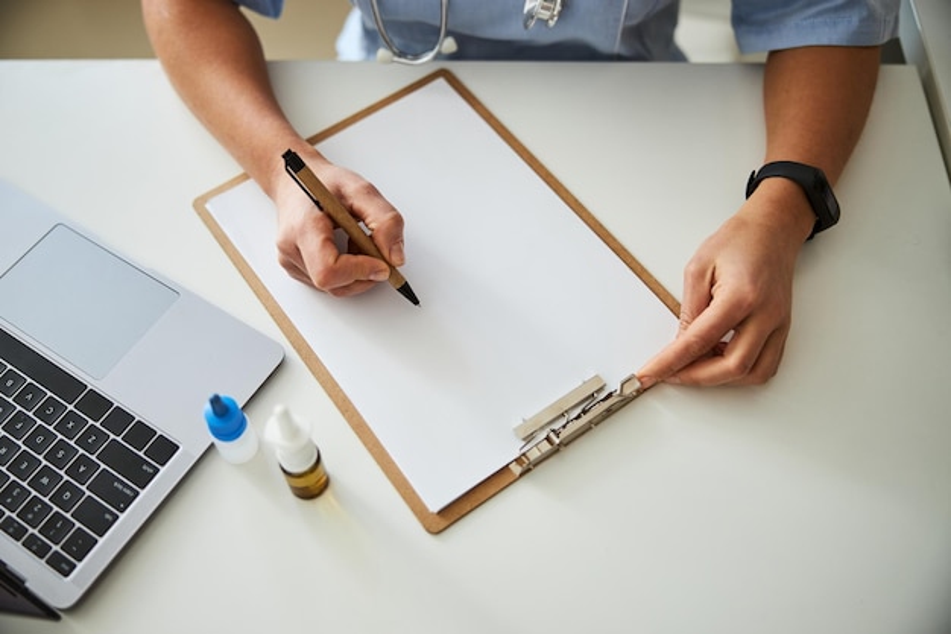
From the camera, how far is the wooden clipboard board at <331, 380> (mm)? 916 millimeters
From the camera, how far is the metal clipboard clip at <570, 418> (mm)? 895 millimeters
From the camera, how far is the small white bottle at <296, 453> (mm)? 836 millimeters
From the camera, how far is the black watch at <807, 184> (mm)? 955 millimeters
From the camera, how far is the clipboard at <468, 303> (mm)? 947 millimeters
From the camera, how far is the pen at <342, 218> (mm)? 919 millimeters
